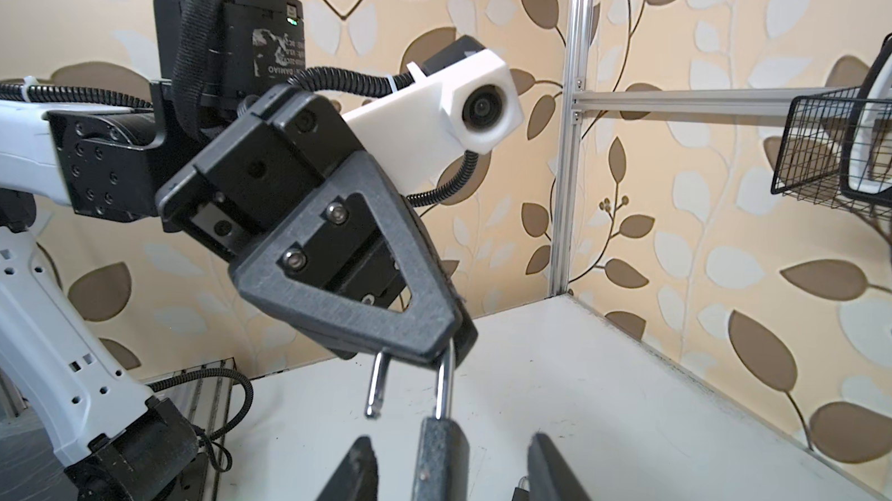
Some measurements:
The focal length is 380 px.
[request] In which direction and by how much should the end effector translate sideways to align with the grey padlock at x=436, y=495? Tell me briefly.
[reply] Laterally, the grey padlock at x=436, y=495 lies away from the gripper tips by 0.3 centimetres left.
